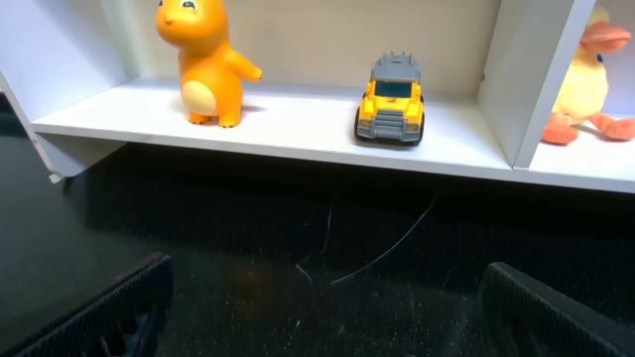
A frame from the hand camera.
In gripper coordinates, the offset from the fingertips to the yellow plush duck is 0.24 metres to the right, 0.01 metres up and 0.25 metres forward.
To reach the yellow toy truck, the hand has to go right.
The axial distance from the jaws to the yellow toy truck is 0.21 metres.
